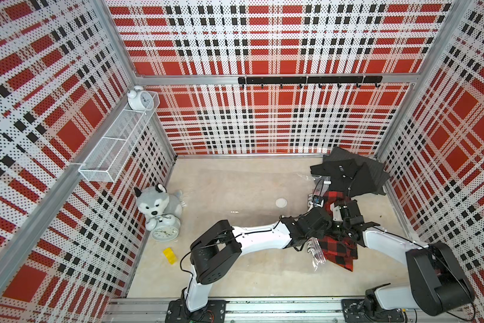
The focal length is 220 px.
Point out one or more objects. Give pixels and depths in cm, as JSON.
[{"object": "black folded shirt", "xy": [351, 173], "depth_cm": 111.2}, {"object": "aluminium mounting rail", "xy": [120, 312], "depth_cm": 78.8}, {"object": "white wire shelf basket", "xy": [104, 163], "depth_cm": 69.6}, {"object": "yellow small block", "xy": [171, 257], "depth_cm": 84.0}, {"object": "white alarm clock on shelf", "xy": [140, 99], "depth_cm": 81.0}, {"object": "husky plush toy", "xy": [155, 201], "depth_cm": 82.4}]
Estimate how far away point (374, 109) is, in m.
1.058
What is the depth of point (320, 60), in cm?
87.7
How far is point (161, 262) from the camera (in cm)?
86.1
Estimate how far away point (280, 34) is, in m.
0.803
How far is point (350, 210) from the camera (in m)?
0.723
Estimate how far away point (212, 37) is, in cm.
80.9
